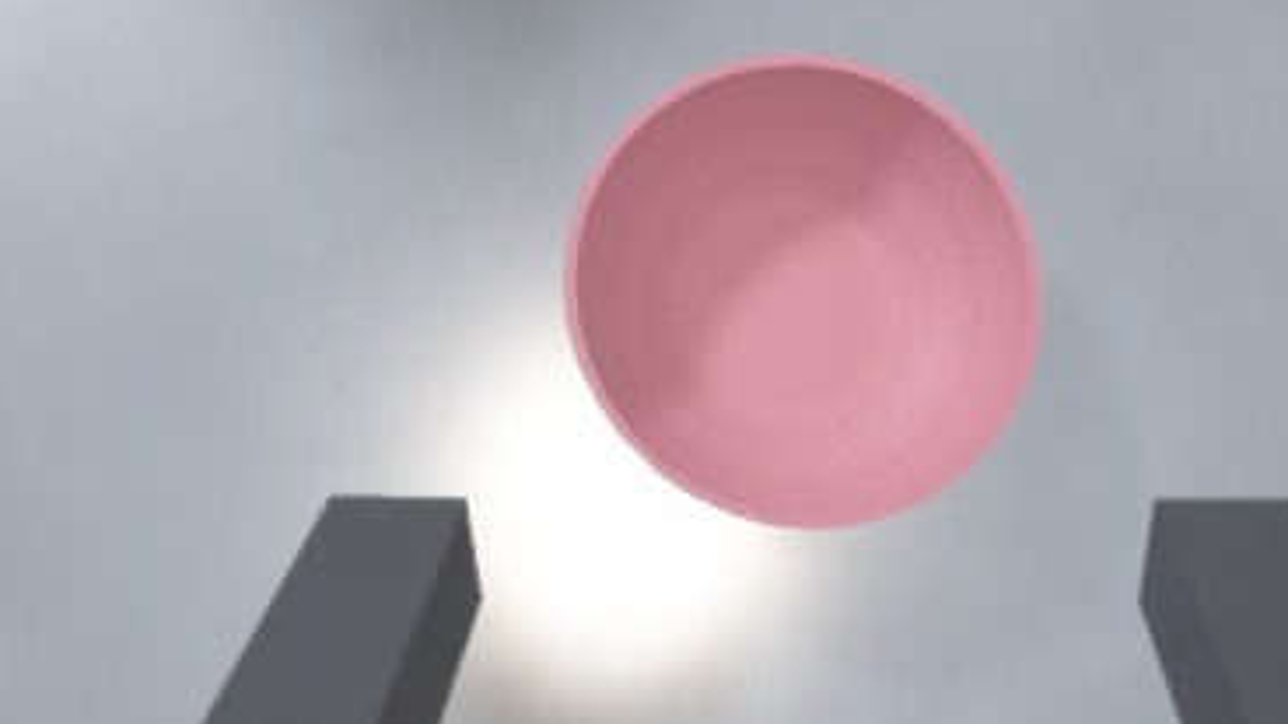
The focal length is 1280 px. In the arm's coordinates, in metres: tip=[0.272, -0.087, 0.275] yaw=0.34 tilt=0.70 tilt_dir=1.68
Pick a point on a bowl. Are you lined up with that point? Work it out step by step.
Bowl: pixel (803, 292)
Going straight down, the gripper lands at: (659, 560)
Offset right in the picture: about 0.035 m
Offset up in the picture: about 0.069 m
Picture right, in the arm's axes = (cos(yaw), sin(yaw)) = (cos(0.34), sin(0.34)) = (0.943, 0.333)
Picture up, in the arm's axes = (-sin(yaw), cos(yaw)) = (-0.333, 0.943)
Move = offset right * picture right + offset up * picture up = 0.035 * (0.943, 0.333) + 0.069 * (-0.333, 0.943) = (0.010, 0.077) m
Goal = tip + move = (0.272, -0.087) + (0.010, 0.077) = (0.282, -0.010) m
Distance to move = sqrt(0.010^2 + 0.077^2) = 0.078 m
Lined up (within 0.02 m)? 0.078 >= 0.02, so no
